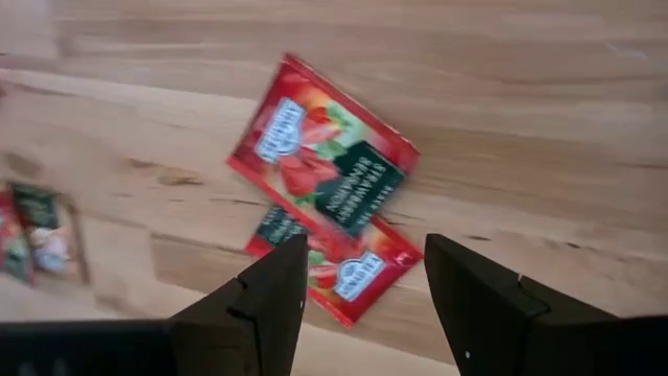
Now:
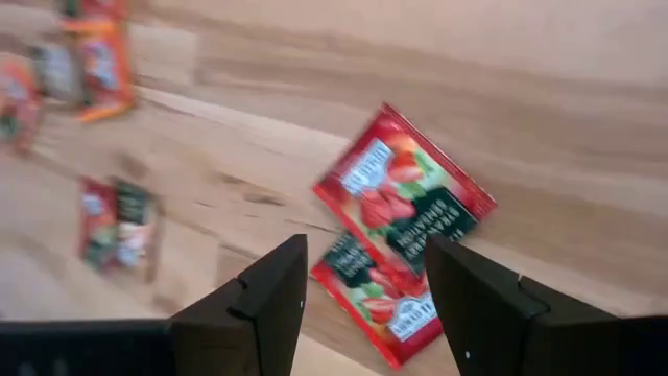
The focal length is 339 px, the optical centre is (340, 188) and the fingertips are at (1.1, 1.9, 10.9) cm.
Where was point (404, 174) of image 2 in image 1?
[320, 133]
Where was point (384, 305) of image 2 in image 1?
[327, 271]
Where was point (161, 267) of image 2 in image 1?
[93, 268]
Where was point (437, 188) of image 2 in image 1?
[358, 144]
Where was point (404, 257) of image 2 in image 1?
[336, 222]
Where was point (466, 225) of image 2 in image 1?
[393, 180]
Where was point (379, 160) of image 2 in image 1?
[291, 121]
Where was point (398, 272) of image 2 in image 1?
[333, 236]
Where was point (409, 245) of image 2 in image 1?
[339, 209]
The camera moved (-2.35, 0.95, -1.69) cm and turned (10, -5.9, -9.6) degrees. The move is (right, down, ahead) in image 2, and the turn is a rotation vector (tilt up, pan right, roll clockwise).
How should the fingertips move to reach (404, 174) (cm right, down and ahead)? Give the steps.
Match in image 1: (320, 133)
Lens distortion: small
With the camera's turn undone = (320, 133) rotated by (-10, 5.9, 9.6) degrees = (359, 193)
Disparity in x = 359 − 404 = -45 px
Pixels from centre = 359 − 340 = 19 px
Depth = (focal length × move right − pixels from centre × move ahead) / disparity = (339 × (-2.35) − 19 × (-1.69)) / (-45) = (-796.65 − (-32.11)) / (-45) = -764.54 / (-45) = 17.0 cm
Right of the camera = (x − centre x) × depth / focal length = (404 − 340) × 17.0 / 339 = 3.2 cm
Down from the camera = (y − centre y) × depth / focal length = (174 − 188) × 17.0 / 339 = -0.7 cm
From the fingertips = (right, down, depth) − fingertips = (3.2, -0.7, 17.0) − (1.1, 1.9, 10.9) = (2.1, -2.6, 6.1) cm
Between the fingers? no
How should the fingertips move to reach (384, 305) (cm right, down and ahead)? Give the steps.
Match in image 1: (327, 271)
Lens distortion: small
With the camera's turn undone = (327, 271) rotated by (-10, 5.9, 9.6) degrees = (342, 336)
Disparity in x = 342 − 384 = -42 px
Pixels from centre = 342 − 340 = 2 px
Depth = (focal length × move right − pixels from centre × move ahead) / disparity = (339 × (-2.35) − 2 × (-1.69)) / (-42) = (-796.65 − (-3.38)) / (-42) = -793.27 / (-42) = 18.9 cm
Right of the camera = (x − centre x) × depth / focal length = (384 − 340) × 18.9 / 339 = 2.5 cm
Down from the camera = (y − centre y) × depth / focal length = (305 − 188) × 18.9 / 339 = 6.5 cm
From the fingertips = (right, down, depth) − fingertips = (2.5, 6.5, 18.9) − (1.1, 1.9, 10.9) = (1.4, 4.6, 8.0) cm
Between the fingers? no
